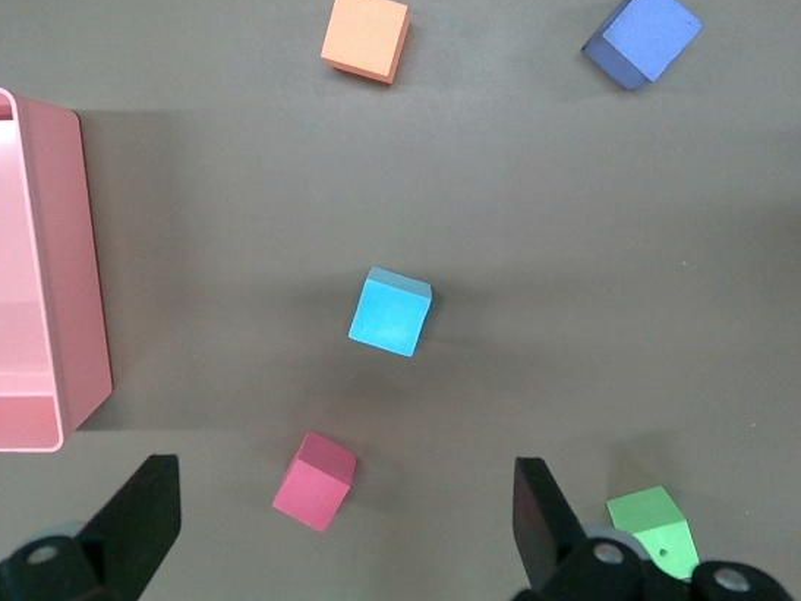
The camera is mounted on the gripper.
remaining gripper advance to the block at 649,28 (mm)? About 317 mm.
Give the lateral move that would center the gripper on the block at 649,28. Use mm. Right 226 mm.
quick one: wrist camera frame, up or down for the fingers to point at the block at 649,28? Up.
